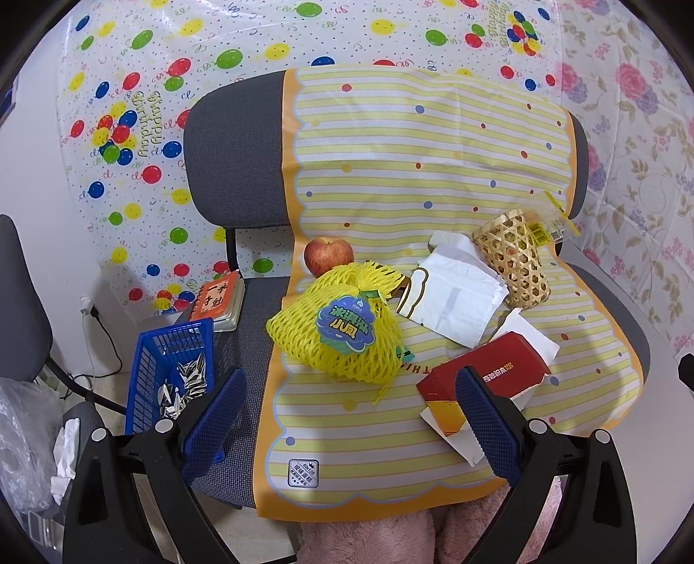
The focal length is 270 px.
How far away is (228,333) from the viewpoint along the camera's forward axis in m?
0.350

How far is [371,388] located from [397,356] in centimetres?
4.4

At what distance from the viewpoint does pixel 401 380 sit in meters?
0.276

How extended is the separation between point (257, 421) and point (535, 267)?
400 millimetres

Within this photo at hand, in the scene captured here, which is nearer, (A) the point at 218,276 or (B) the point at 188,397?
(B) the point at 188,397

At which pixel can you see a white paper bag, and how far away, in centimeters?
(453,299), 31.4 centimeters

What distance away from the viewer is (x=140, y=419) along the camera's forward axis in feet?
0.613

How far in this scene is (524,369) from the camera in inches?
9.48

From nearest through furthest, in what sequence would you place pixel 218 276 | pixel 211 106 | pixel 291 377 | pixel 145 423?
pixel 145 423, pixel 291 377, pixel 211 106, pixel 218 276

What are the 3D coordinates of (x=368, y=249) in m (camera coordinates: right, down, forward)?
(0.033, -0.081, 0.463)

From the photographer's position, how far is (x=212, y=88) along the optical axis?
1.141 feet

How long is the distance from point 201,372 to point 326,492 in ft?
0.629

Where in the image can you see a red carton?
(486, 377)

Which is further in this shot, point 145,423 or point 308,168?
point 308,168

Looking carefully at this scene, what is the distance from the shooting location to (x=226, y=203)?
40.5cm

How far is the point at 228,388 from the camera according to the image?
9.1 cm

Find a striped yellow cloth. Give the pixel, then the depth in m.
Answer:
(382, 437), 0.230 m

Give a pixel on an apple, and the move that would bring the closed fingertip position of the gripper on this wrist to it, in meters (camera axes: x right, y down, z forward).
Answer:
[328,256], offset (-0.031, -0.095, 0.271)

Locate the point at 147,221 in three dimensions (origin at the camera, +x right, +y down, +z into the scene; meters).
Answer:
(-0.476, -0.176, 0.480)

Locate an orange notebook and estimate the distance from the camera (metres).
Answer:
(217, 299), 0.367 metres

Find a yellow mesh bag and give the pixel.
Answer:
(336, 329)

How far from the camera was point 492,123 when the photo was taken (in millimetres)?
351

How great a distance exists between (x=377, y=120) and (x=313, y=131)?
0.321 feet
